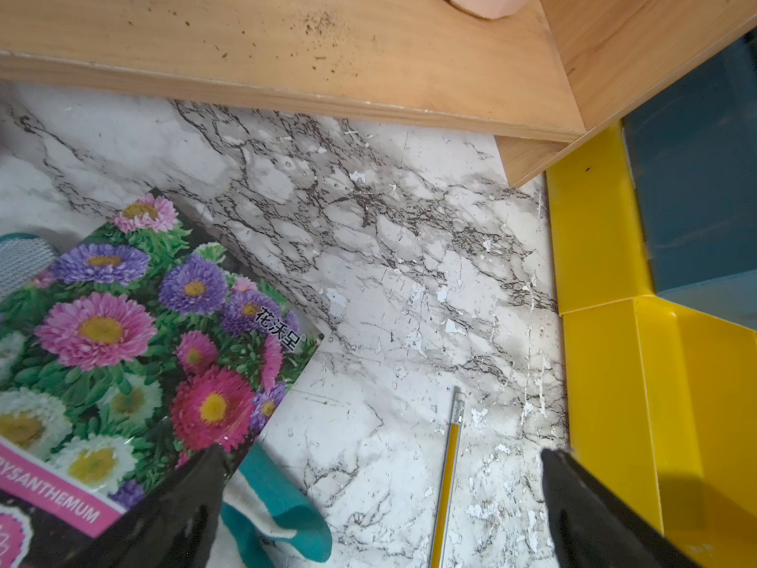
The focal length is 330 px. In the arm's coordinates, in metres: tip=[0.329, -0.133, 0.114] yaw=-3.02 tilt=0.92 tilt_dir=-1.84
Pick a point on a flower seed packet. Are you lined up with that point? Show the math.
Flower seed packet: at (139, 358)
Spot straight below the gripper: (297, 440)
Gap right in the picture ≈ -0.074 m
Gap up in the picture ≈ 0.034 m
Picture right, in the arm's axes = (cos(yaw), sin(yaw)) = (cos(-3.02), sin(-3.02)) = (-0.993, -0.121)
Picture up, in the arm's axes = (-sin(yaw), cos(yaw)) = (0.121, -0.993)
Move = gap right * picture right + gap up * picture up = -0.074 * (-0.993, -0.121) + 0.034 * (0.121, -0.993) = (0.078, -0.025) m
Goal = tip + move = (0.329, -0.133) + (0.078, -0.025) = (0.407, -0.158) m
Length of the move = sqrt(0.078^2 + (-0.025)^2) = 0.082 m
Lined up (within 0.02 m)? 0.082 >= 0.02, so no
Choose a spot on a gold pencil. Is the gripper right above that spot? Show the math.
Gold pencil: at (460, 395)
Spot straight below the gripper: (297, 440)
Gap right in the picture ≈ 0.107 m
Gap up in the picture ≈ 0.023 m
Picture right, in the arm's axes = (cos(yaw), sin(yaw)) = (cos(-3.02), sin(-3.02)) = (-0.993, -0.121)
Picture up, in the arm's axes = (-sin(yaw), cos(yaw)) = (0.121, -0.993)
Move = gap right * picture right + gap up * picture up = 0.107 * (-0.993, -0.121) + 0.023 * (0.121, -0.993) = (-0.103, -0.036) m
Goal = tip + move = (0.329, -0.133) + (-0.103, -0.036) = (0.226, -0.169) m
Length of the move = sqrt((-0.103)^2 + (-0.036)^2) = 0.109 m
Lined up (within 0.02 m)? 0.109 >= 0.02, so no
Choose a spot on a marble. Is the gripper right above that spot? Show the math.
Marble: at (377, 218)
Spot straight below the gripper: (297, 440)
Gap right in the picture ≈ 0.045 m
Gap up in the picture ≈ 0.134 m
Picture right, in the arm's axes = (cos(yaw), sin(yaw)) = (cos(-3.02), sin(-3.02)) = (-0.993, -0.121)
Picture up, in the arm's axes = (-sin(yaw), cos(yaw)) = (0.121, -0.993)
Move = gap right * picture right + gap up * picture up = 0.045 * (-0.993, -0.121) + 0.134 * (0.121, -0.993) = (-0.028, -0.139) m
Goal = tip + move = (0.329, -0.133) + (-0.028, -0.139) = (0.301, -0.272) m
Length of the move = sqrt((-0.028)^2 + (-0.139)^2) = 0.142 m
Lined up (within 0.02 m)? 0.142 >= 0.02, so no
